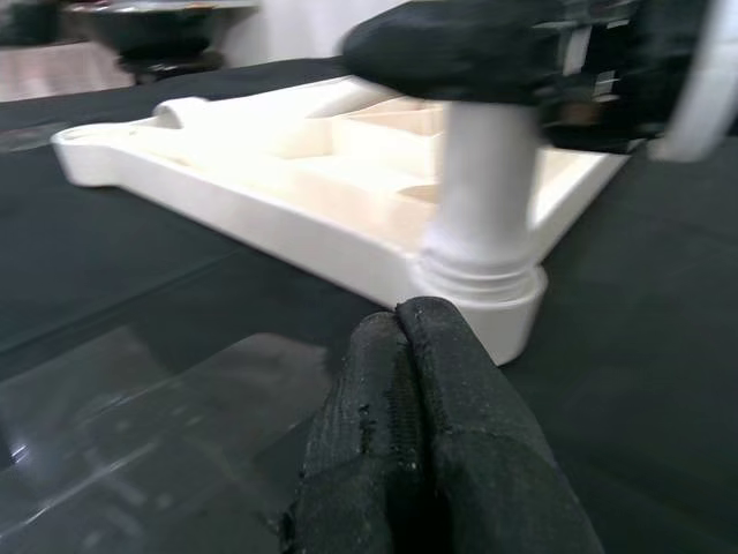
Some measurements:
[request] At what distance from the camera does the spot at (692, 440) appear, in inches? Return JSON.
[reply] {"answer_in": 6.4}
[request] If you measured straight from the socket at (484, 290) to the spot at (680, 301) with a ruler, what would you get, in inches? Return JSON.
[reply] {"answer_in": 5.4}
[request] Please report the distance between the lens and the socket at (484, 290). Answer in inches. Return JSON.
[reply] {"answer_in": 6.4}
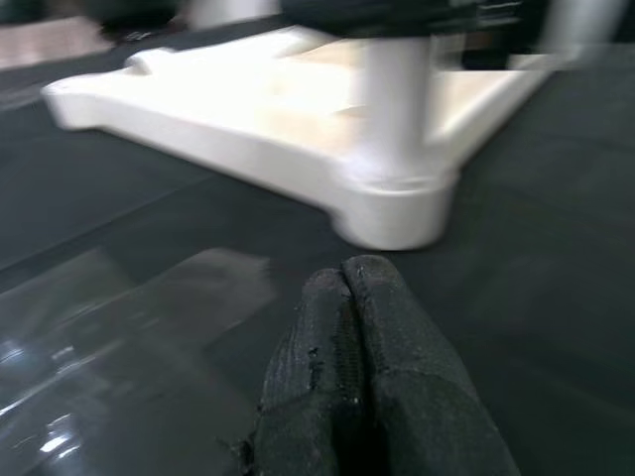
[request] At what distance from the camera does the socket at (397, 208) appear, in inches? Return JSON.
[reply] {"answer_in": 6.9}
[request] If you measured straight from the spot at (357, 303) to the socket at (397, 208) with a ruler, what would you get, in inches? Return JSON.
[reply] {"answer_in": 4.1}
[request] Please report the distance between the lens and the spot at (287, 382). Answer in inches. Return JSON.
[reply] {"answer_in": 2.5}
